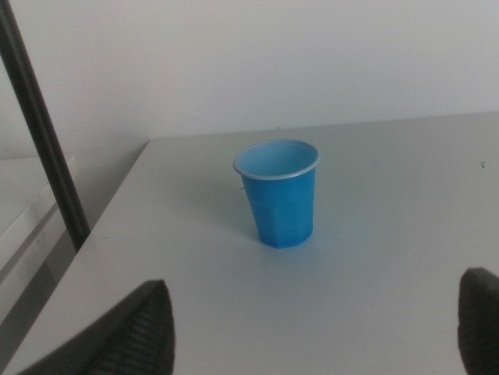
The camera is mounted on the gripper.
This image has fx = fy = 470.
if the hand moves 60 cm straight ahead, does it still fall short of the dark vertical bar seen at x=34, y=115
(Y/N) N
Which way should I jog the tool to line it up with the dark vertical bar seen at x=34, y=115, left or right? Left
